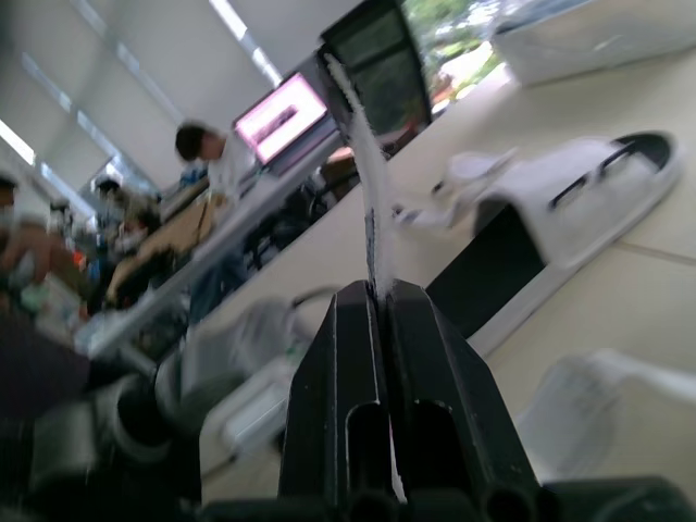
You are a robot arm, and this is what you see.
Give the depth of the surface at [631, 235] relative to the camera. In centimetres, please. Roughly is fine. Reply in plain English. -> From the viewpoint of this photo, the surface at [631, 235] is 31 centimetres away.
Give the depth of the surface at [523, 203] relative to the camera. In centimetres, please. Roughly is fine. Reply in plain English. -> From the viewpoint of this photo, the surface at [523, 203] is 30 centimetres away.
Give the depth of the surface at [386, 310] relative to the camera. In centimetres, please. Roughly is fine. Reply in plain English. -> From the viewpoint of this photo, the surface at [386, 310] is 8 centimetres away.
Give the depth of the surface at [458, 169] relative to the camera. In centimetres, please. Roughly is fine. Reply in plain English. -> From the viewpoint of this photo, the surface at [458, 169] is 49 centimetres away.
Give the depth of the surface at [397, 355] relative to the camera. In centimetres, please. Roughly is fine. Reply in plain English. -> From the viewpoint of this photo, the surface at [397, 355] is 7 centimetres away.
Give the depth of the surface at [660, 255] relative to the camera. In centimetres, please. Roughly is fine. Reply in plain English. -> From the viewpoint of this photo, the surface at [660, 255] is 28 centimetres away.
